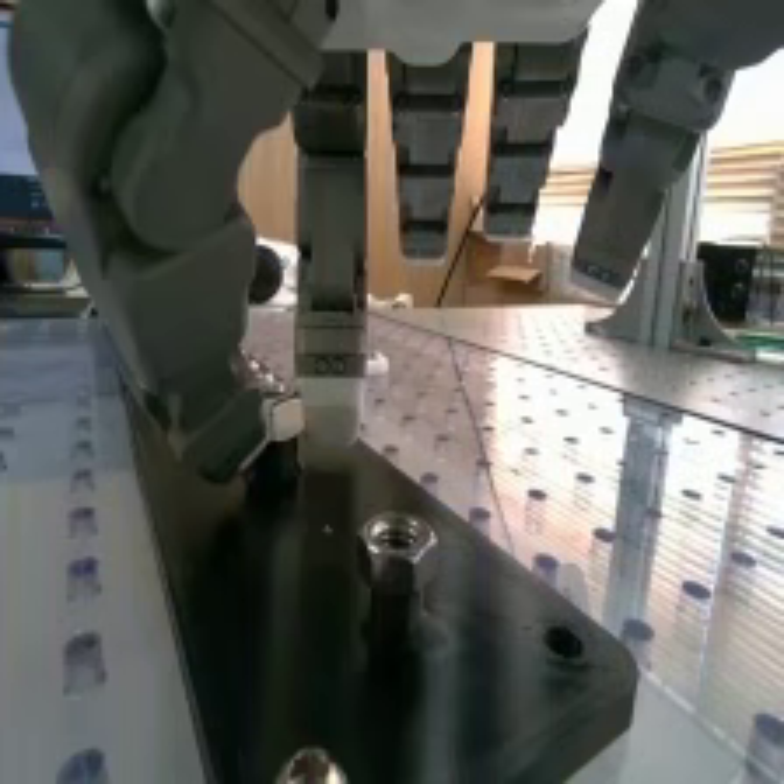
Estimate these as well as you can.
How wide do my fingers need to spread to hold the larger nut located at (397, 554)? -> Around 13 mm
